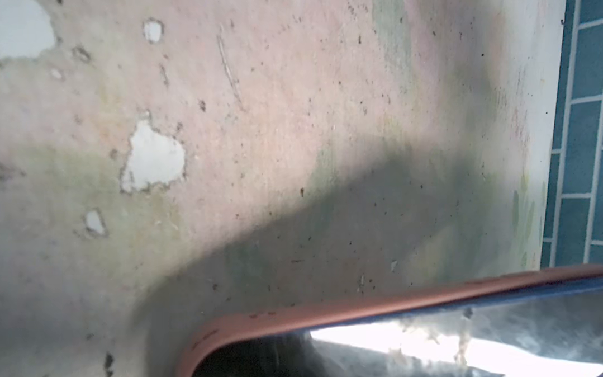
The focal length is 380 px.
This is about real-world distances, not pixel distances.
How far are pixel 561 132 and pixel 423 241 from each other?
0.517 m

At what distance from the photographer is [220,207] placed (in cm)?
9.9

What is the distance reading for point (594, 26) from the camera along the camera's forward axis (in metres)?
0.587

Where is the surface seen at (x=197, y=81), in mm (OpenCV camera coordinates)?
(-26, -23, 96)

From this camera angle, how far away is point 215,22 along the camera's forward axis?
10.1cm

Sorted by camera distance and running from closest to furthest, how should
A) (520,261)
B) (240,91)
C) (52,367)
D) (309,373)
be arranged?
1. (52,367)
2. (309,373)
3. (240,91)
4. (520,261)

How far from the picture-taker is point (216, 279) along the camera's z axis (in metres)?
0.097

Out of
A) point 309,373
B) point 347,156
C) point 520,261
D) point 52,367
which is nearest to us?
point 52,367

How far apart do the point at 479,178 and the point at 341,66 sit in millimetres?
185

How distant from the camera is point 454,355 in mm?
100

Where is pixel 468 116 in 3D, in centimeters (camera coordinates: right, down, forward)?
(10.5, -4.0, 25.9)

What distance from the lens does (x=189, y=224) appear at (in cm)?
9.1

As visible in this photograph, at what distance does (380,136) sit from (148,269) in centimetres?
11.5

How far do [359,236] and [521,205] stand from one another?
0.328m

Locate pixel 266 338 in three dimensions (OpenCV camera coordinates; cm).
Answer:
(-0.8, 3.3, 8.2)

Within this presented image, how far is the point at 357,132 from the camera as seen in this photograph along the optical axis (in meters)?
0.153

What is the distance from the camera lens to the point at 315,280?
0.428ft

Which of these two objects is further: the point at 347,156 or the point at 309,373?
the point at 347,156

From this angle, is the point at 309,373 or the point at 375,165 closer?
the point at 309,373

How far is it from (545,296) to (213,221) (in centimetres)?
9.6

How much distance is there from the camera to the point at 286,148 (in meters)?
0.120

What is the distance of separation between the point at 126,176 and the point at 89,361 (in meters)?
0.037

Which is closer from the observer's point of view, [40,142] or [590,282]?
[40,142]
